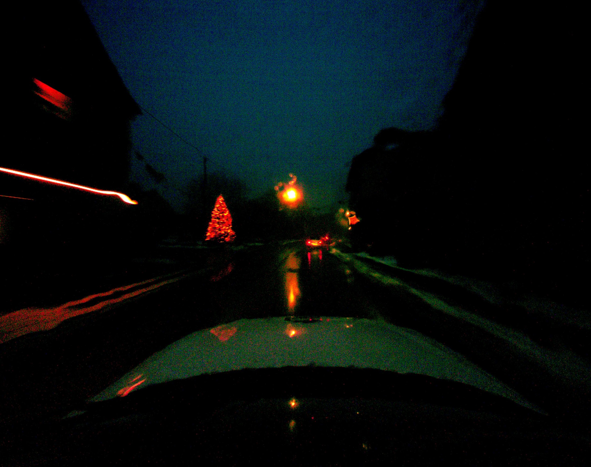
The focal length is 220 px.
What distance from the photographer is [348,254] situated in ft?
51.2

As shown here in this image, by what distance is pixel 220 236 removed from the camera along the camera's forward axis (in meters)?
22.0

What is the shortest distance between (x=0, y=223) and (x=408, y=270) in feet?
35.7

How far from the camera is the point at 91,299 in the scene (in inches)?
185

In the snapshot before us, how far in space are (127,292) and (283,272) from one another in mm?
4895

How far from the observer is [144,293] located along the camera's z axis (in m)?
5.39

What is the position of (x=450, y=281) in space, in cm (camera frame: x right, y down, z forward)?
(426, 137, 625)

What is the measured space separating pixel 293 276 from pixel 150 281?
166 inches

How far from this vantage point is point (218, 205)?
22.6m

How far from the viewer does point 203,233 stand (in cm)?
2535

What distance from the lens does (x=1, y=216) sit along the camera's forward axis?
4.43 meters

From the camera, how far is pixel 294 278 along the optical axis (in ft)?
24.3

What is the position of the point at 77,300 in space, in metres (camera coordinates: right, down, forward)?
(-4.64, 1.40, 4.61)

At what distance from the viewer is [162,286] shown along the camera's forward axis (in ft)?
19.8

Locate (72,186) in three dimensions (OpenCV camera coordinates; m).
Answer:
(-4.76, -0.94, 4.63)
